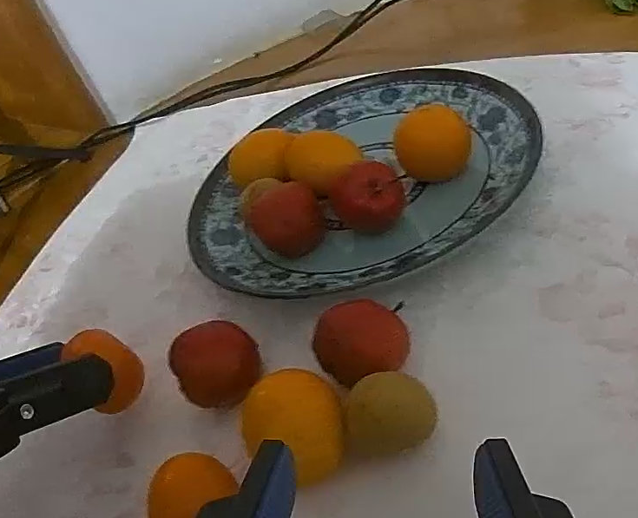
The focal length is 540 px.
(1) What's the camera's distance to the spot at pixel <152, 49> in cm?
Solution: About 49.1 centimeters
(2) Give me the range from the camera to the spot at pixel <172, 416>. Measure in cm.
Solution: About 20.3 centimeters
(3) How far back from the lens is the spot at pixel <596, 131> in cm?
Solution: About 23.1 centimeters
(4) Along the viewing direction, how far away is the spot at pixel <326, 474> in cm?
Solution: About 15.1 centimeters
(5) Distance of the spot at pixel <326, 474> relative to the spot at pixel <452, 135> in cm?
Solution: About 14.7 centimeters
